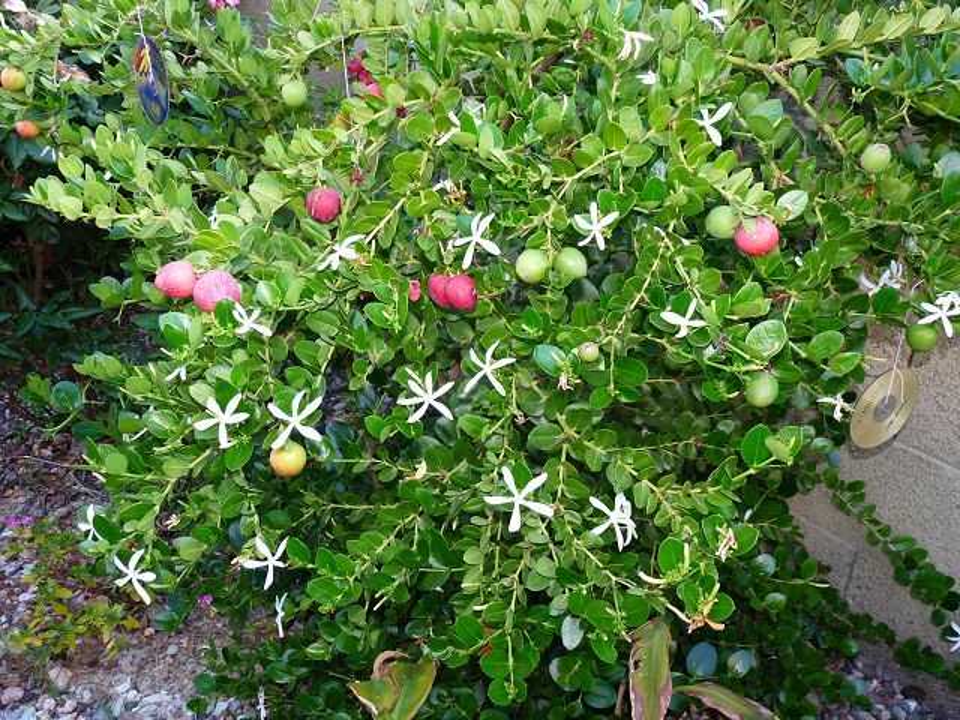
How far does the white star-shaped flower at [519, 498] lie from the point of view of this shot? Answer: About 1.24 metres
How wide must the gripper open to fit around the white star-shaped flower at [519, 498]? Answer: About 0.06 metres
